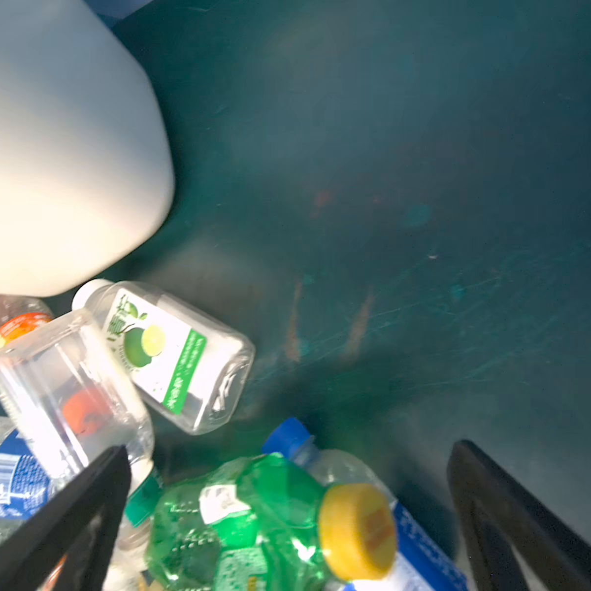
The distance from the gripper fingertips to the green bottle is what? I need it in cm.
Right now, the green bottle is 10cm from the gripper tips.
